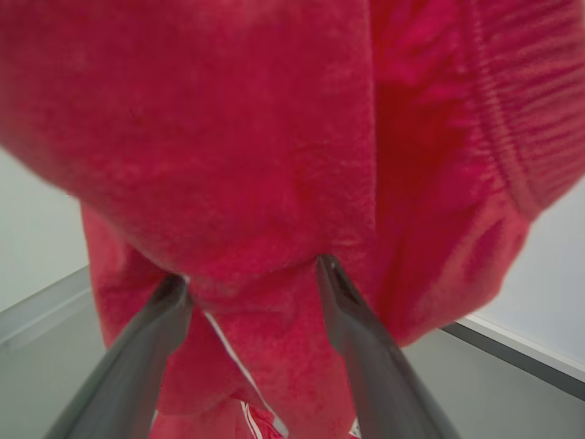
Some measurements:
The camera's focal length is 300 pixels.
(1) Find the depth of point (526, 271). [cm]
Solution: 51.7 cm
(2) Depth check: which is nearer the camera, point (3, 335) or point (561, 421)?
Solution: point (561, 421)
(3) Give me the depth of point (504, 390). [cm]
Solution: 50.9 cm
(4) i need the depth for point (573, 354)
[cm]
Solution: 52.5 cm
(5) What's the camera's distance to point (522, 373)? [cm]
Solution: 53.2 cm
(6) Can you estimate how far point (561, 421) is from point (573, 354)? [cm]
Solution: 12.2 cm
